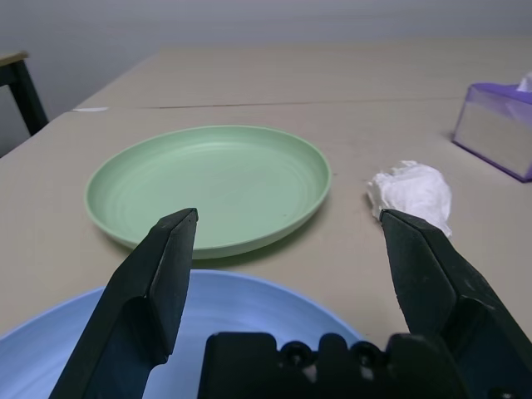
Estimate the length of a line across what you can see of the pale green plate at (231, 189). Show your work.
Physical size ≈ 18.7 cm
Edge pixels: (87, 210), (331, 175)
Size in the image = √((331 − 87)² + (210 − 175)²) = 246 px
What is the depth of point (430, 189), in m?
0.24
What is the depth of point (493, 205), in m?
0.27
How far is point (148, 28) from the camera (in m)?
1.09
